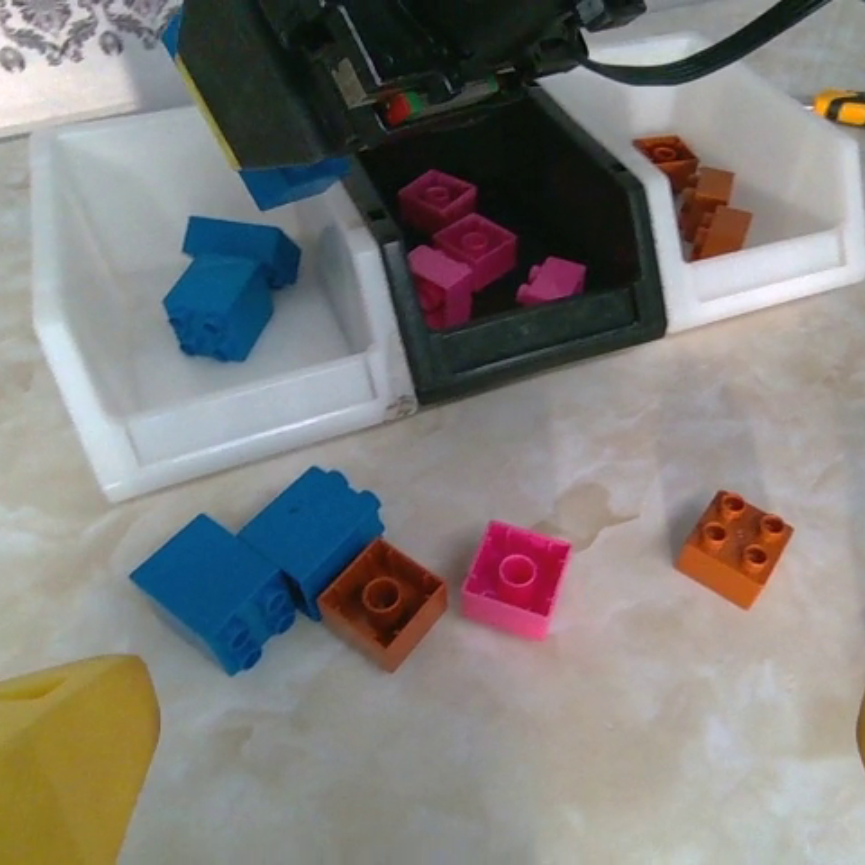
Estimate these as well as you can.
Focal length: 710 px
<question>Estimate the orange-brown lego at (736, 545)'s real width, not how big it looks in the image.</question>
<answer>3.1 cm</answer>
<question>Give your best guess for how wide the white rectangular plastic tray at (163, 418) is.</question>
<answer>12.1 cm</answer>
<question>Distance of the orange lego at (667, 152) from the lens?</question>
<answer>43.8 cm</answer>
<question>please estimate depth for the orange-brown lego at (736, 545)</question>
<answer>26.3 cm</answer>
